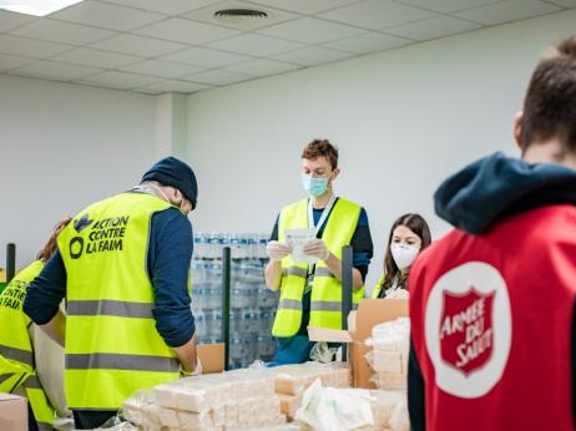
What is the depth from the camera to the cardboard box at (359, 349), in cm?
284.4
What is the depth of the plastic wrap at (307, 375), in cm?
286.7
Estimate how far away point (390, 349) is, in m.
2.621
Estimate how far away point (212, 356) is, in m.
3.389
